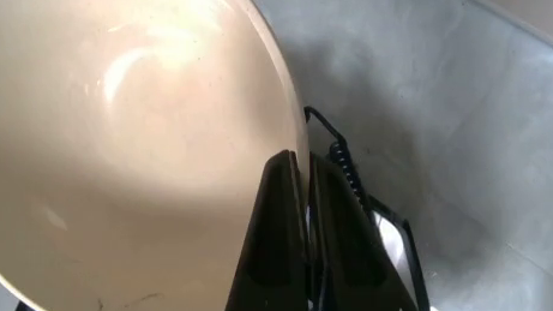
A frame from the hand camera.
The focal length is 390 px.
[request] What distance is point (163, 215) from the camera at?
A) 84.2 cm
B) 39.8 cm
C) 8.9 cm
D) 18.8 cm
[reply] D) 18.8 cm
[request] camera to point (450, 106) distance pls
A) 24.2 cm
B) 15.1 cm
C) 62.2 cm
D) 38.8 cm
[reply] C) 62.2 cm
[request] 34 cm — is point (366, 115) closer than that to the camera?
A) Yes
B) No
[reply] B) No
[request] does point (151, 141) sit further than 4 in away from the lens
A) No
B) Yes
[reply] B) Yes
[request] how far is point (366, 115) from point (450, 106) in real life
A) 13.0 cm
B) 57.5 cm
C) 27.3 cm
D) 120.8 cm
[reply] A) 13.0 cm
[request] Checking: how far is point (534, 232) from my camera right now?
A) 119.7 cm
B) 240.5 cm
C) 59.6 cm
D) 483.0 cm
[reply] C) 59.6 cm
